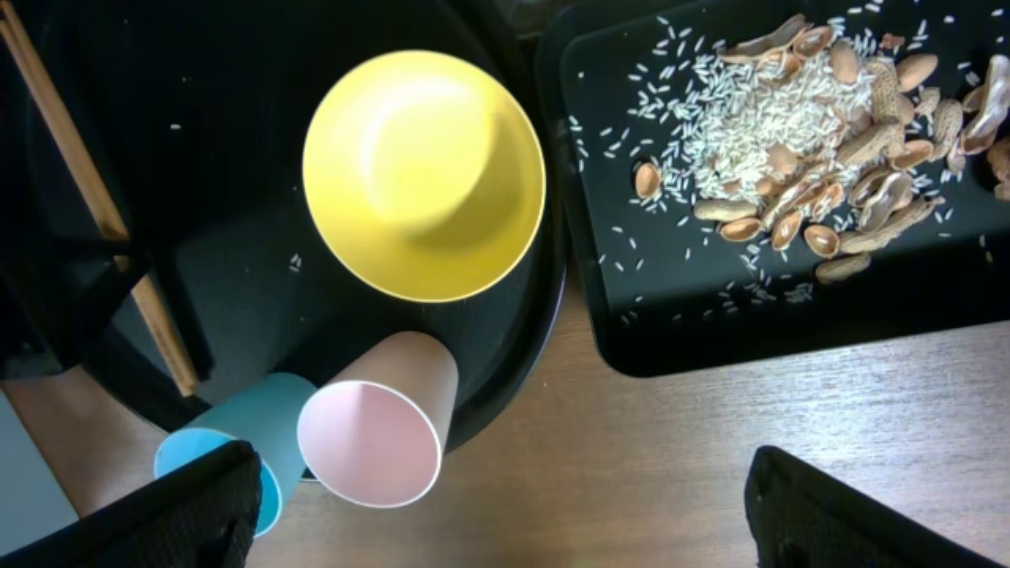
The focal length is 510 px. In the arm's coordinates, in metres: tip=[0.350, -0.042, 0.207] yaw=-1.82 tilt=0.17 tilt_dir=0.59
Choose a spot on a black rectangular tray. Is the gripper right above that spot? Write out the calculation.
Black rectangular tray: at (931, 286)
Going straight down, the gripper lands at: (547, 233)
Gap right in the image ≈ 0.206 m
Gap up in the image ≈ -0.023 m
Image right, in the arm's axes = (cos(yaw), sin(yaw)) = (cos(-1.82), sin(-1.82)) = (-0.247, -0.969)
Image up, in the arm's axes = (-sin(yaw), cos(yaw)) = (0.969, -0.247)
Move = gap right × image right + gap up × image up = 0.206 × (-0.247, -0.969) + (-0.023) × (0.969, -0.247) = (-0.073, -0.194) m
New position = tip + move = (0.350, -0.042) + (-0.073, -0.194) = (0.277, -0.236) m
Distance to move = √((-0.073)² + (-0.194)²) = 0.207 m
Lined up (within 0.02 m)? 0.207 ≥ 0.02, so no
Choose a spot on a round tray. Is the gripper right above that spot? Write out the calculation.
Round tray: at (194, 79)
Going straight down, the gripper lands at: (547, 233)
Gap right in the image ≈ -0.207 m
Gap up in the image ≈ 0.082 m
Image right, in the arm's axes = (cos(yaw), sin(yaw)) = (cos(-1.82), sin(-1.82)) = (-0.247, -0.969)
Image up, in the arm's axes = (-sin(yaw), cos(yaw)) = (0.969, -0.247)
Move = gap right × image right + gap up × image up = -0.207 × (-0.247, -0.969) + 0.082 × (0.969, -0.247) = (0.131, 0.180) m
New position = tip + move = (0.350, -0.042) + (0.131, 0.180) = (0.481, 0.138) m
Distance to move = √(0.131² + 0.180²) = 0.223 m
Lined up (within 0.02 m)? 0.223 ≥ 0.02, so no
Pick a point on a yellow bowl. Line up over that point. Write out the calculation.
Yellow bowl: at (422, 163)
Going straight down, the gripper lands at: (547, 233)
Gap right in the image ≈ -0.071 m
Gap up in the image ≈ 0.037 m
Image right, in the arm's axes = (cos(yaw), sin(yaw)) = (cos(-1.82), sin(-1.82)) = (-0.247, -0.969)
Image up, in the arm's axes = (-sin(yaw), cos(yaw)) = (0.969, -0.247)
Move = gap right × image right + gap up × image up = -0.071 × (-0.247, -0.969) + 0.037 × (0.969, -0.247) = (0.053, 0.060) m
New position = tip + move = (0.350, -0.042) + (0.053, 0.060) = (0.403, 0.018) m
Distance to move = √(0.053² + 0.060²) = 0.080 m
Already lined up (within 0.02 m)? 0.080 ≥ 0.02, so no
